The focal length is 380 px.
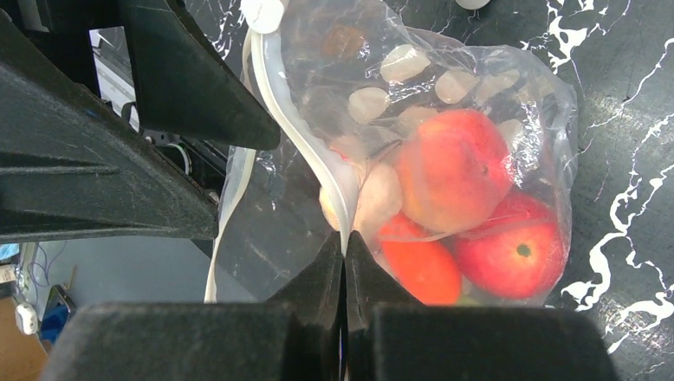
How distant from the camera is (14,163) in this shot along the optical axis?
4.40 inches

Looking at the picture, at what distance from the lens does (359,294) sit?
0.09 meters

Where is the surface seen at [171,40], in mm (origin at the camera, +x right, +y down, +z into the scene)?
(-78, -71, 177)

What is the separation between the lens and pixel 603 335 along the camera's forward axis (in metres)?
0.28

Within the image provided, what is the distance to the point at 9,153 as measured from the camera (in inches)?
4.47

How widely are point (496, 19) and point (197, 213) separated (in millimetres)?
296

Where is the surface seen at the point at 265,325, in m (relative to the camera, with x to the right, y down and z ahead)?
(-0.006, 0.012, 0.034)

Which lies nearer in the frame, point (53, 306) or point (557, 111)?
point (557, 111)

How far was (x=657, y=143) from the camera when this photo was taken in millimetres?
258

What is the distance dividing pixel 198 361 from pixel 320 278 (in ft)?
0.21

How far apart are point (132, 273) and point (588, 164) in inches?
24.44

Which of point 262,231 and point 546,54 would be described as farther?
point 262,231

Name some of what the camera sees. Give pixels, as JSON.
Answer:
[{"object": "zip-top bag", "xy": [500, 81]}]

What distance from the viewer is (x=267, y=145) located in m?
0.20

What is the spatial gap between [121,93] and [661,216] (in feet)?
2.19

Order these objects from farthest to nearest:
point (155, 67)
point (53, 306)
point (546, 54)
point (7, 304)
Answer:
point (7, 304), point (53, 306), point (546, 54), point (155, 67)

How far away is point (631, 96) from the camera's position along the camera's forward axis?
26.4 centimetres

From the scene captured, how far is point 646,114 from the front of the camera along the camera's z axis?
0.26 metres
